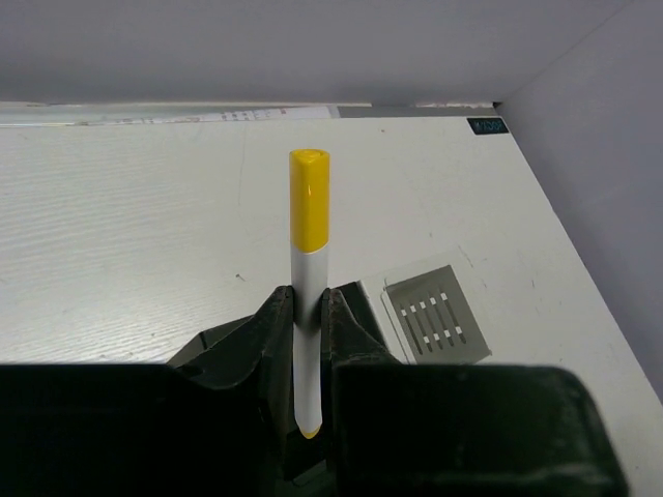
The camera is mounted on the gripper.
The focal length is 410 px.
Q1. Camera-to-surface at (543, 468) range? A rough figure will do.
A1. The camera is 0.03 meters from the surface at (543, 468).

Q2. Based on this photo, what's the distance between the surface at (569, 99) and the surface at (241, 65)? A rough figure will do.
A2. Looks like 0.58 meters.

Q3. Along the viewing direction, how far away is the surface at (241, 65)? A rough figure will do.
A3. It's about 0.41 meters away.

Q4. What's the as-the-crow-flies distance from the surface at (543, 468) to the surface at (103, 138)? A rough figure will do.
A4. It's about 0.41 meters.

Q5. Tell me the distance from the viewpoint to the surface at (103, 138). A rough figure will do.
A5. The surface at (103, 138) sits about 0.36 meters away.

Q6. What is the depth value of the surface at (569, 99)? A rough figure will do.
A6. 0.69 meters or so.

